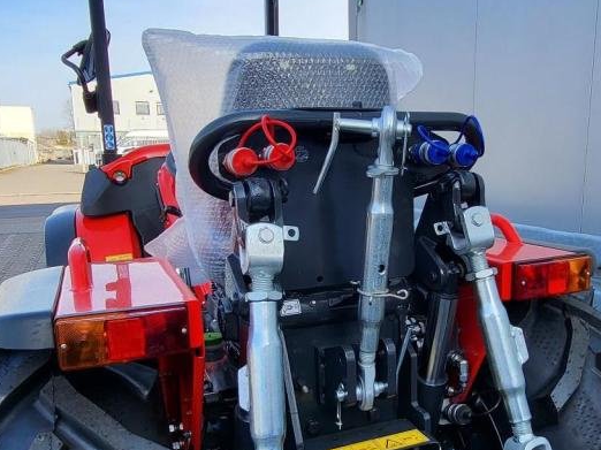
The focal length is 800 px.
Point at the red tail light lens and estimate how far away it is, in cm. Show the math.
Pixel: (123, 313)
Opposite edges: (55, 310), (199, 314)
Size in the image = √((199 - 55)² + (314 - 310)²) = 144 px
Real size ≈ 24.0 cm
Depth = focal length · real size / size in the image = 800 · 24.0 / 144 = 133.3 cm
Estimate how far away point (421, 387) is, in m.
1.53
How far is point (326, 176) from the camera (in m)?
1.43
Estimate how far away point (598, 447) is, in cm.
157.1
